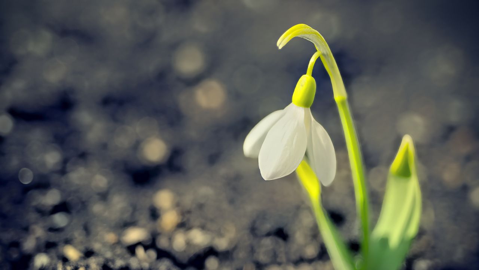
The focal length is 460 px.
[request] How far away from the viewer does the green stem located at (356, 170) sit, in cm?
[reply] Estimated at 13.0 centimetres.
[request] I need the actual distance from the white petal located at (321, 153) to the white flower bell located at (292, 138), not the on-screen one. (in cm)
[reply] The distance is about 1.0 centimetres.
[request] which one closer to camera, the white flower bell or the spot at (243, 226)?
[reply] the white flower bell
